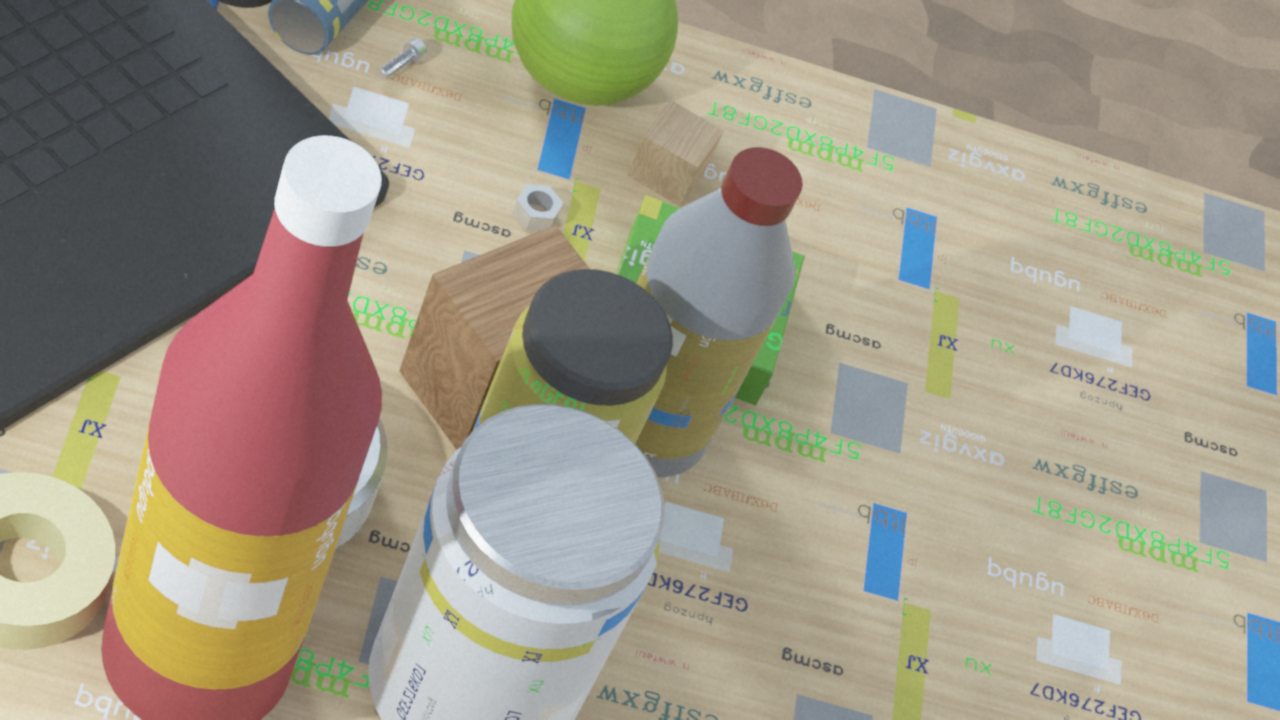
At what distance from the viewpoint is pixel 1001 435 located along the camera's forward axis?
1.20 m

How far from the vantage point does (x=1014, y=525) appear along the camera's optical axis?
116.9 cm

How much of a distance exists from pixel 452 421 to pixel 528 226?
128 mm

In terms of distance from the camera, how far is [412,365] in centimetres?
111.3

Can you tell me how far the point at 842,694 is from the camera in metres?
1.09

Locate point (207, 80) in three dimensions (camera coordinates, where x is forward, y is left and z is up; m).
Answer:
(1.175, 0.199, 0.128)

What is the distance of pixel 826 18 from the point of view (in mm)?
2278

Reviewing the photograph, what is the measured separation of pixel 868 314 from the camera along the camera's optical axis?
122.0 cm

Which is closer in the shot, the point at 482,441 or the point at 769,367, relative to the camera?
the point at 482,441

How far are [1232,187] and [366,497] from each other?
1.42m

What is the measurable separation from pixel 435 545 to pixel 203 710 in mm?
125

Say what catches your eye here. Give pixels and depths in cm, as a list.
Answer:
- bolt [409,54]: 122.6 cm
- jar [520,571]: 90.2 cm

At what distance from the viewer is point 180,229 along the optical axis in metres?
1.12

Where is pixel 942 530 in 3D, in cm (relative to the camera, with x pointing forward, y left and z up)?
(115.6, -13.7, -7.7)

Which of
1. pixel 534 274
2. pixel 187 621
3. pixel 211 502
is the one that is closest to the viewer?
pixel 211 502

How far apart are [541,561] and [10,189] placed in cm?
34.4

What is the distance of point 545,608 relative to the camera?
0.92 metres

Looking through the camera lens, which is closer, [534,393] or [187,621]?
[187,621]
